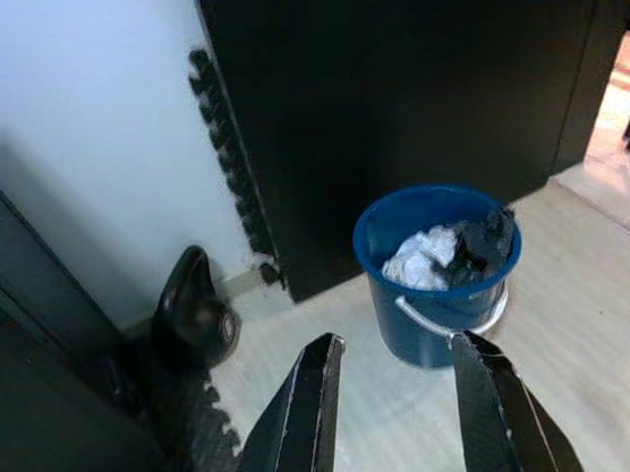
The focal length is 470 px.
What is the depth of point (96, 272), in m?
0.943
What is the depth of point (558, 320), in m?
1.036
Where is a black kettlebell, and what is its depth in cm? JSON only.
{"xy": [192, 307], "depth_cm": 91.4}
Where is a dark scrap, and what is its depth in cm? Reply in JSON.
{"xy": [484, 240], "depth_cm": 87.3}
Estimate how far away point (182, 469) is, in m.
0.851
